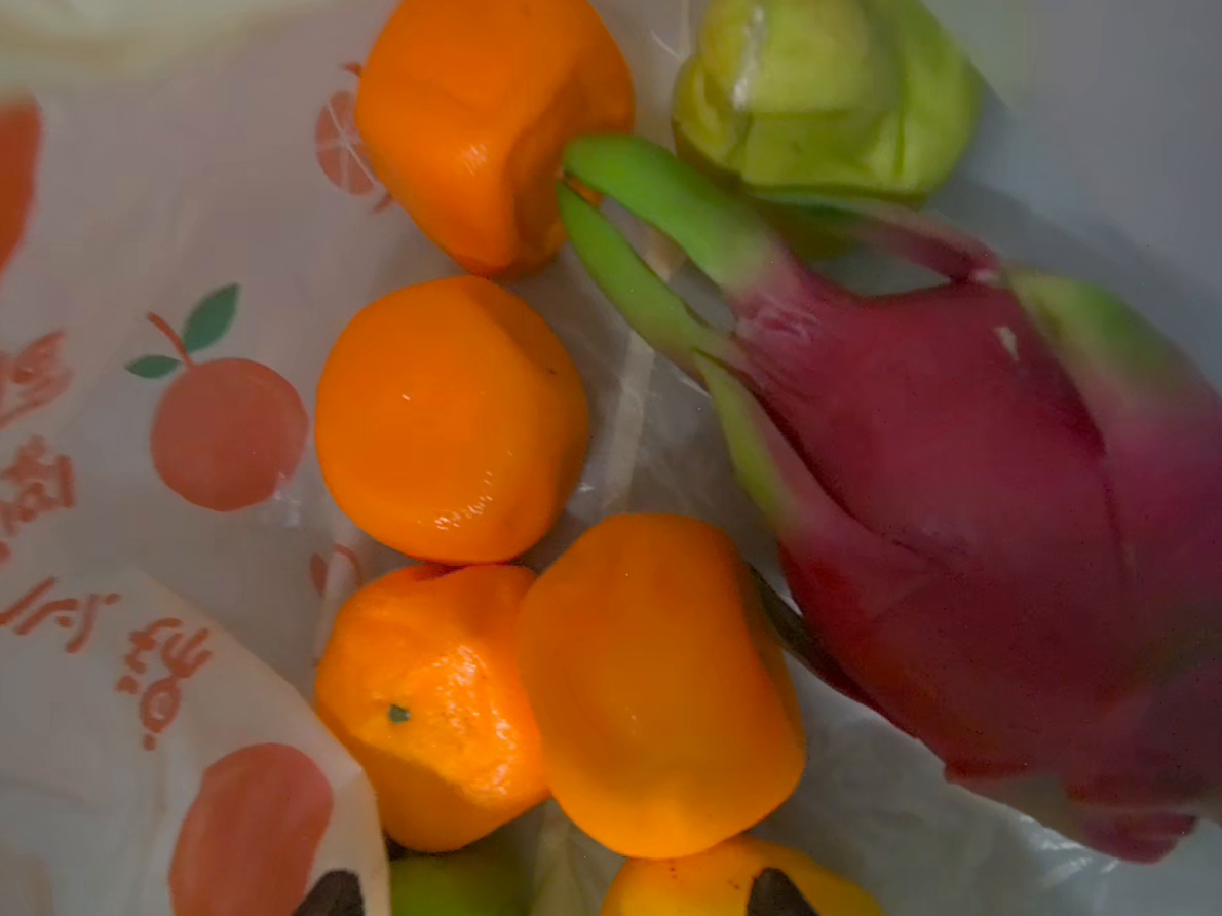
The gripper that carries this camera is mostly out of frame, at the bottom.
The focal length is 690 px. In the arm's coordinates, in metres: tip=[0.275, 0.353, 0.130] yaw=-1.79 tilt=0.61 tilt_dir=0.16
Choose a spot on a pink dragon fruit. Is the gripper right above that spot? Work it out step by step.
Pink dragon fruit: pixel (1052, 562)
Where the gripper would land: (623, 793)
Offset right in the image ~ 0.074 m
Offset up in the image ~ 0.045 m
Image right, in the arm's axes = (cos(yaw), sin(yaw)) = (cos(-1.79), sin(-1.79)) = (-0.217, -0.976)
Image up, in the arm's axes = (-sin(yaw), cos(yaw)) = (0.976, -0.217)
Move = offset right * image right + offset up * image up = 0.074 * (-0.217, -0.976) + 0.045 * (0.976, -0.217) = (0.028, -0.082) m
New position = tip + move = (0.275, 0.353) + (0.028, -0.082) = (0.303, 0.271) m
Length of the move = sqrt(0.028**2 + (-0.082)**2) = 0.087 m
Lined up (within 0.02 m)? 0.087 >= 0.02, so no
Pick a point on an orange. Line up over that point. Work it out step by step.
Orange: pixel (654, 673)
Where the gripper would land: (623, 793)
Offset right in the image ~ 0.006 m
Offset up in the image ~ 0.024 m
Image right, in the arm's axes = (cos(yaw), sin(yaw)) = (cos(-1.79), sin(-1.79)) = (-0.217, -0.976)
Image up, in the arm's axes = (-sin(yaw), cos(yaw)) = (0.976, -0.217)
Move = offset right * image right + offset up * image up = 0.006 * (-0.217, -0.976) + 0.024 * (0.976, -0.217) = (0.022, -0.011) m
New position = tip + move = (0.275, 0.353) + (0.022, -0.011) = (0.297, 0.342) m
Length of the move = sqrt(0.022**2 + (-0.011)**2) = 0.025 m
Lined up before the move (within 0.02 m)? 0.025 >= 0.02, so no
